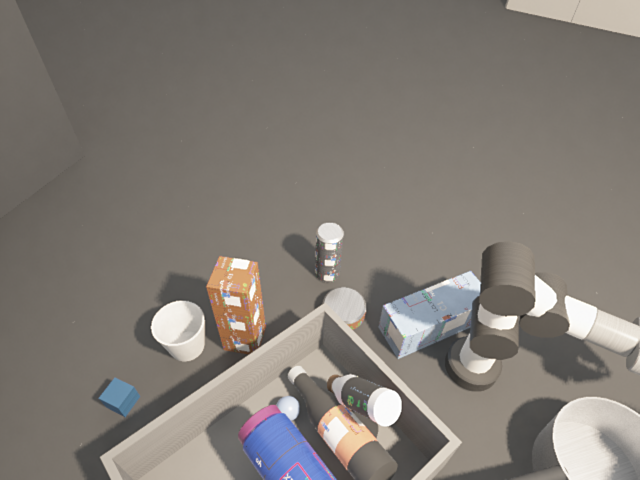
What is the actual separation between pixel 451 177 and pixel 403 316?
0.512m

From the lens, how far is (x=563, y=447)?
0.775m

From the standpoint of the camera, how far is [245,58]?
5.243 ft

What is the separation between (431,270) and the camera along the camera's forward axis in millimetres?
1016

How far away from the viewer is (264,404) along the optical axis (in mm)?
813

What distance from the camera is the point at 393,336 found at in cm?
86.3

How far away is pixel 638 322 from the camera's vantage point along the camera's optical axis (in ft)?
2.434

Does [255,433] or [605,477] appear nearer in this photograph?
[255,433]

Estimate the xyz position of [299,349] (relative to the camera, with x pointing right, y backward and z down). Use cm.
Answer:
(-3.6, -83.4, 19.4)

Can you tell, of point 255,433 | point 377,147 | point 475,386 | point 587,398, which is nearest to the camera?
point 255,433

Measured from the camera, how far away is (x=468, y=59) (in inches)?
63.93

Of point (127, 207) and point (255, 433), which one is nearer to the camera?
point (255, 433)

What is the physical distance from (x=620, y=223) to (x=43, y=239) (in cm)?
133.3

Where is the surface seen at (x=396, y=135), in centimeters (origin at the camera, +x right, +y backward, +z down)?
(21.6, -133.1, -29.5)

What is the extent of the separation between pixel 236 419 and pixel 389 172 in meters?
0.719

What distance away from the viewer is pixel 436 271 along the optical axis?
3.329 feet

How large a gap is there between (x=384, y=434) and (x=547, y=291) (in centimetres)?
34.8

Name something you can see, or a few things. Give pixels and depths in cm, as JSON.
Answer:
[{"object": "bottle", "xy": [343, 431], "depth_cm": 69.3}, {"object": "can", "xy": [328, 252], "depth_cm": 91.1}]
